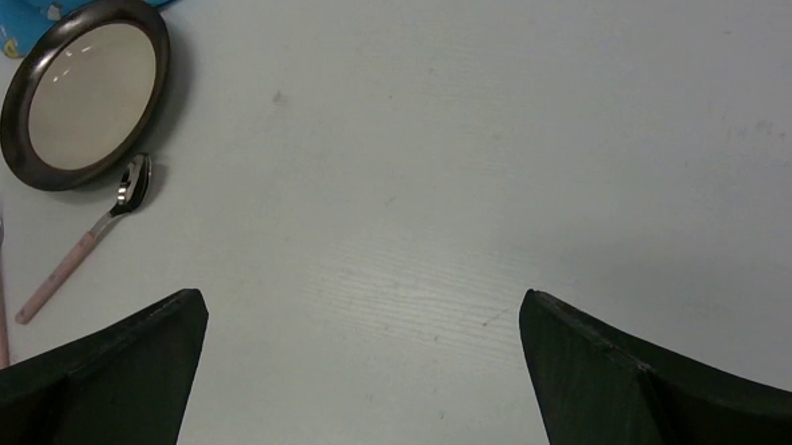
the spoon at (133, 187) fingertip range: 40 cm
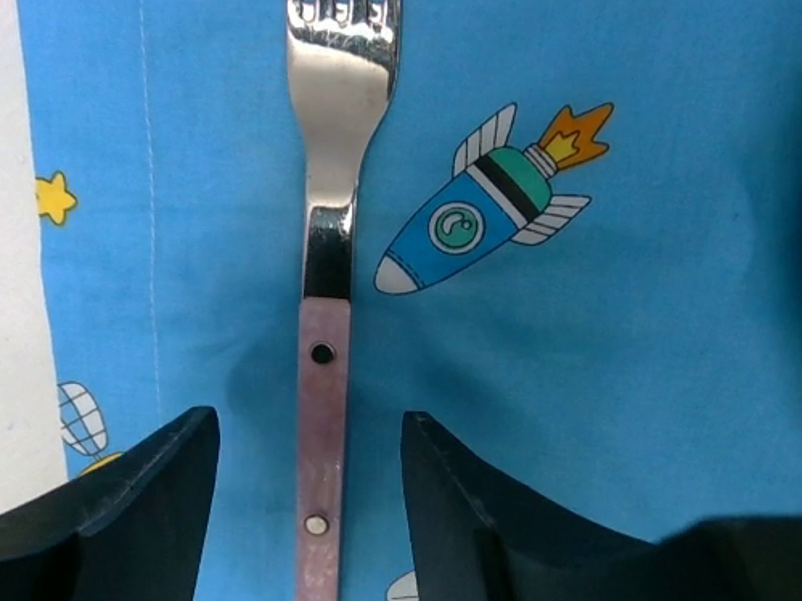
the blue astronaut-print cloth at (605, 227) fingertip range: 8 cm
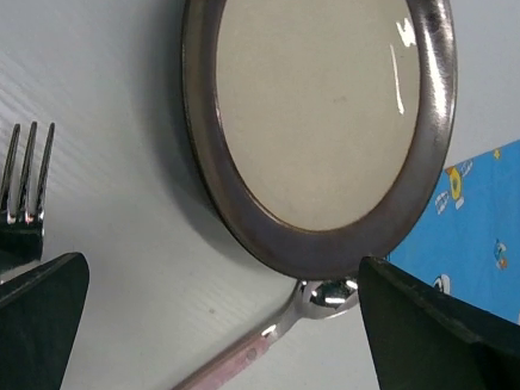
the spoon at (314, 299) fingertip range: 15 cm
